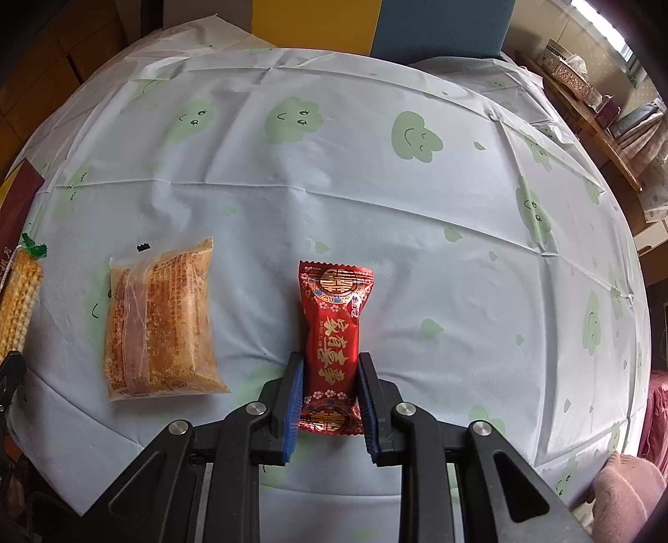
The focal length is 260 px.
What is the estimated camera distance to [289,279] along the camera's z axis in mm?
132

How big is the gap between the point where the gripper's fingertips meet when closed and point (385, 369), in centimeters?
2.9

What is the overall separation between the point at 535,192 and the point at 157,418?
1.117 feet

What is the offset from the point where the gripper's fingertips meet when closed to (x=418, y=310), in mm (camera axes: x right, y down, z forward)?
(48, -26, 4)

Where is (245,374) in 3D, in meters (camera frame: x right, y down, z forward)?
(-0.040, 0.040, 0.117)

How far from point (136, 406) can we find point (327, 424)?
10.6 centimetres

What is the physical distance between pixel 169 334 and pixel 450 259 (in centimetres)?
15.8

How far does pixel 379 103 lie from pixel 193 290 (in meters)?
0.213

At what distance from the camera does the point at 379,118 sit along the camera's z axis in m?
0.175

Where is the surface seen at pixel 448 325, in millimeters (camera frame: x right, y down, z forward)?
(68, 19, 133)

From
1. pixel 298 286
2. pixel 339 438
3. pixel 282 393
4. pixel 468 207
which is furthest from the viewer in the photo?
pixel 468 207

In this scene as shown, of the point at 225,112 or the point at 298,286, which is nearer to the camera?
the point at 298,286

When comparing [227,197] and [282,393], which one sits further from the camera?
[227,197]

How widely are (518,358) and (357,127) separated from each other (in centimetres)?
20.2

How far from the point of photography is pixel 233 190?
145mm

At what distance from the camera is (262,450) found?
6.4cm

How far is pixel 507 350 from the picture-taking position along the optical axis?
0.131 m

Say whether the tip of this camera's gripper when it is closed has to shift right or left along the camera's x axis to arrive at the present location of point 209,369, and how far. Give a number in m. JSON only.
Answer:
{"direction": "left", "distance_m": 0.053}

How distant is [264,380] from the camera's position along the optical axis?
117 mm

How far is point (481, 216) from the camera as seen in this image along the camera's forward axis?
156mm

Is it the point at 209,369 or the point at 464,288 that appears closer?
the point at 209,369

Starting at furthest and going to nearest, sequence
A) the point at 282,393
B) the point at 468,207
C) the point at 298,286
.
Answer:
the point at 468,207, the point at 298,286, the point at 282,393

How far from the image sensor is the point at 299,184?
149mm

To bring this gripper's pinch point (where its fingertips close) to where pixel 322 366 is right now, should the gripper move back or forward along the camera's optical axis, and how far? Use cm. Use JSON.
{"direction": "back", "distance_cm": 2.1}

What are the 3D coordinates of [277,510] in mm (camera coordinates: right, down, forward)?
(-26, 113, 95)

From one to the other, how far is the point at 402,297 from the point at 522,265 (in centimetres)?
10.6

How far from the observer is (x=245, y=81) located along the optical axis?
0.180 m
